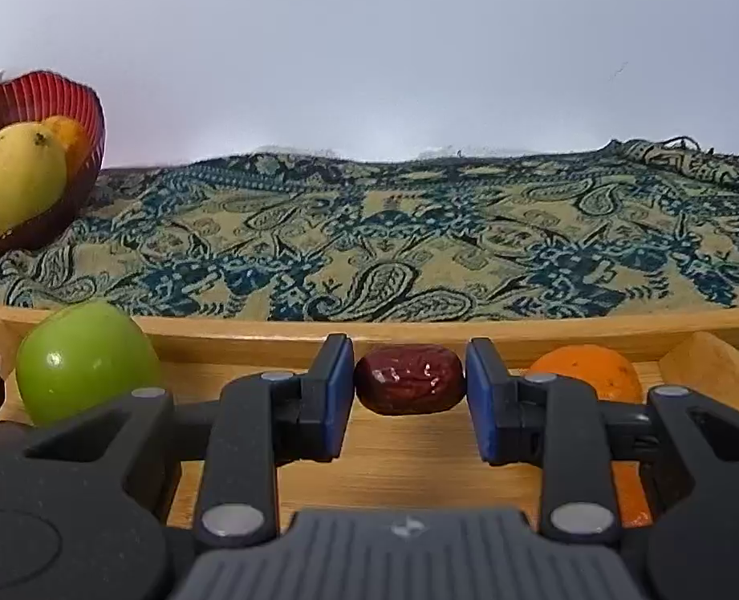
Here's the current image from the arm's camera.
Query: Guess how far the spot at pixel <604, 165> is from the lens. Measure in inches.
Result: 17.5 inches
Query: the spot at pixel <275, 107> or the spot at pixel <258, 264> nearer to camera
Result: The spot at pixel <258, 264>
Query: how far is it the spot at pixel <275, 107> to the spot at pixel <231, 552>
Measure in inches.
Result: 22.6 inches
Query: Depth reading at the spot at pixel <445, 289>? Measure in inches.
Result: 12.2 inches
Query: Let me know the depth of the spot at pixel <160, 144>. Measure in inches.
Result: 24.6 inches
